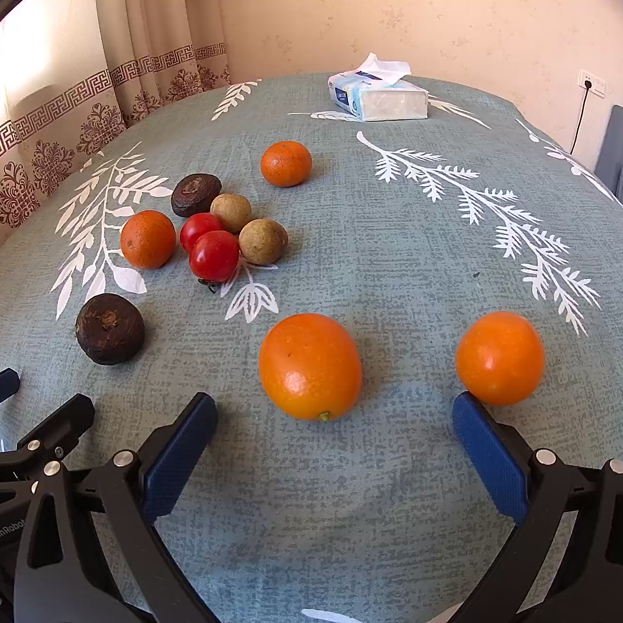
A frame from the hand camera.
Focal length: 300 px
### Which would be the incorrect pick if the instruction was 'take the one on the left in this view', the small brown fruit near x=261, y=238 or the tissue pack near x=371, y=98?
the tissue pack

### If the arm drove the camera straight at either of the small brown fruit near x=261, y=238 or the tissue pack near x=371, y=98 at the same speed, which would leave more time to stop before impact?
the tissue pack

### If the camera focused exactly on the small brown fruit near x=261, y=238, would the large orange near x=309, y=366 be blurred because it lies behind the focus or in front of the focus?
in front of the focus

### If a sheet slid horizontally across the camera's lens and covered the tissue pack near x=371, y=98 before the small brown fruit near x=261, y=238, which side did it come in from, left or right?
right

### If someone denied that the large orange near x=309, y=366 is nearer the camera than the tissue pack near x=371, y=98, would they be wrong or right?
wrong

